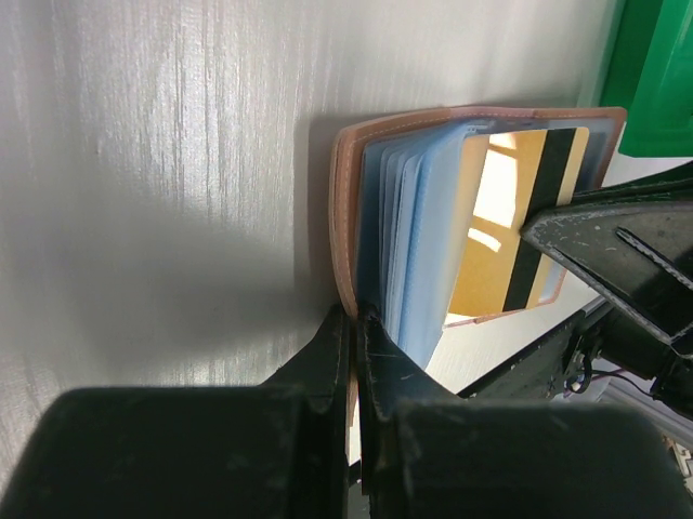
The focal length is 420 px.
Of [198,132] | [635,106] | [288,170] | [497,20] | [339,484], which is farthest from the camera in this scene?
[635,106]

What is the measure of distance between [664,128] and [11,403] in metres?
0.283

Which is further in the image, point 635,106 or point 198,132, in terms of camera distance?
point 635,106

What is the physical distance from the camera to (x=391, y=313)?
13.3cm

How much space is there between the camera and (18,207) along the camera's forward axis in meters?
0.075

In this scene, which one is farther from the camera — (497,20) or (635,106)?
(635,106)

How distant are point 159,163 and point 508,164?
118 millimetres

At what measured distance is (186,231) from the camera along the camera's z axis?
0.325ft

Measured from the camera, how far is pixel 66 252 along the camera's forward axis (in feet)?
0.273

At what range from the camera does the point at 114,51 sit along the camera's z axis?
75mm

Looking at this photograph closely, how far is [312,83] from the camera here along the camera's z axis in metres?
0.106

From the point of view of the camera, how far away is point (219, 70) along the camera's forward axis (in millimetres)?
89

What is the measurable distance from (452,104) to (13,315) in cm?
13.7

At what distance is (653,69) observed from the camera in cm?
20.0

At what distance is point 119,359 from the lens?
101mm

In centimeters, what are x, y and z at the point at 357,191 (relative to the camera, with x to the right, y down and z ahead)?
(0.2, -2.0, 12.3)

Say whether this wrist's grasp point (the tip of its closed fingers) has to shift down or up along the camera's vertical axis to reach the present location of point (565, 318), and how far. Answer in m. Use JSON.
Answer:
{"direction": "down", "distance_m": 0.035}

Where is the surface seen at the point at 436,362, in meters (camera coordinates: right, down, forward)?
(0.046, 0.056, 0.229)

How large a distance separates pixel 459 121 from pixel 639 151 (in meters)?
0.136

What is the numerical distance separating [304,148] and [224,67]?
1.16 inches

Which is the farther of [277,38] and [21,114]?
[277,38]

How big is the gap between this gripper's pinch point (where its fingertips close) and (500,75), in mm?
105

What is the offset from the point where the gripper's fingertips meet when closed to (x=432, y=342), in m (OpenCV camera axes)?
(0.029, 0.011, 0.008)

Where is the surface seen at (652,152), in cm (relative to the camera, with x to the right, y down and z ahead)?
(15.7, -5.6, 21.8)

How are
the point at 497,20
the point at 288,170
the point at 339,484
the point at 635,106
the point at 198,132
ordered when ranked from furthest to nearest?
the point at 635,106, the point at 497,20, the point at 288,170, the point at 198,132, the point at 339,484

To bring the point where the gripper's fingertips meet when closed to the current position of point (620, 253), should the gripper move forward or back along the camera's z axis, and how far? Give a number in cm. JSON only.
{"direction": "forward", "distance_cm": 2.4}

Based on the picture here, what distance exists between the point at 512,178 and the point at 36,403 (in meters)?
0.158
